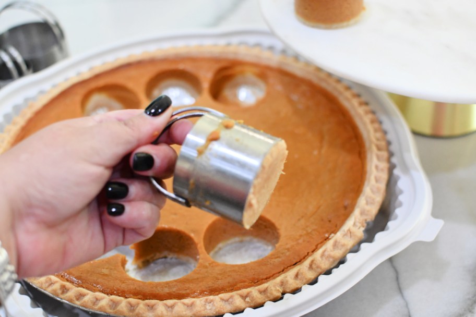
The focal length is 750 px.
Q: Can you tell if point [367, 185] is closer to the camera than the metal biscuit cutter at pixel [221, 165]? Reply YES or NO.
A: NO
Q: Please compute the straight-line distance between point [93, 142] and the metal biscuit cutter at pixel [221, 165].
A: Somewhere around 3.2 in.
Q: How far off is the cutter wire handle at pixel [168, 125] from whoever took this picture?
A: Somewhere near 18.5 in.
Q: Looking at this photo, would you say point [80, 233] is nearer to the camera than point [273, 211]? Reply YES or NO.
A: YES
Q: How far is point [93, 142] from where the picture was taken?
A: Somewhere near 17.5 in.
